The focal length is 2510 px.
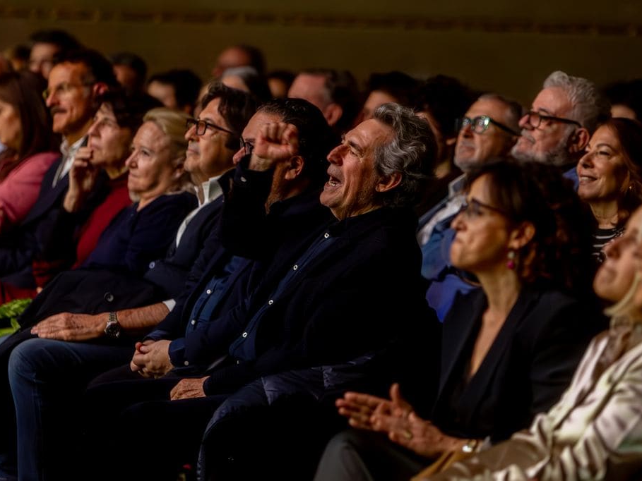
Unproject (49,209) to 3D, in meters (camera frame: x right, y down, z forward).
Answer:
(-1.10, -0.13, 10.11)

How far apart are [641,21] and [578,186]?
7.98 meters

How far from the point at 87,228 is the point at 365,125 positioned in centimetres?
274

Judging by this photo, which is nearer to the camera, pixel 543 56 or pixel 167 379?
pixel 167 379

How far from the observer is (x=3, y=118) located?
1112 cm

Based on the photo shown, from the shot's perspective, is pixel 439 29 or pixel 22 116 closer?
pixel 22 116

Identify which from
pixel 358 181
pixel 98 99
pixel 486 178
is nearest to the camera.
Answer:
pixel 486 178

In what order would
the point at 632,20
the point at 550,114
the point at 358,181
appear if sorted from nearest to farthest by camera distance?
the point at 358,181
the point at 550,114
the point at 632,20

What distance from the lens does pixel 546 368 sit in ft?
18.2

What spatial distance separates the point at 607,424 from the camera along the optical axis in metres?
4.97

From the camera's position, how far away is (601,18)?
51.1 feet

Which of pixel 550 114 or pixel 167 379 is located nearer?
pixel 167 379

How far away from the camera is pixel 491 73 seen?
15.9m

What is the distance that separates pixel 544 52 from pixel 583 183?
8166 mm

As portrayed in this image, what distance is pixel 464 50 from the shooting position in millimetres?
15972

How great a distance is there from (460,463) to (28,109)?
6.14 metres

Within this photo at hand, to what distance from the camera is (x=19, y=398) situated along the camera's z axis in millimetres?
8333

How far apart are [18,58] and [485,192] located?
31.5 ft

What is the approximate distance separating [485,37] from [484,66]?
0.60ft

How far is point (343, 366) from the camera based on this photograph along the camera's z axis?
265 inches

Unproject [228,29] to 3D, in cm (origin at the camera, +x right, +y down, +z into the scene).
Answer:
(-61, -139, 1647)

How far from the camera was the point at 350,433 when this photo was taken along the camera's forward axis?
5.76 metres

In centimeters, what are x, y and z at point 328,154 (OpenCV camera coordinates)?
(2, -26, 758)
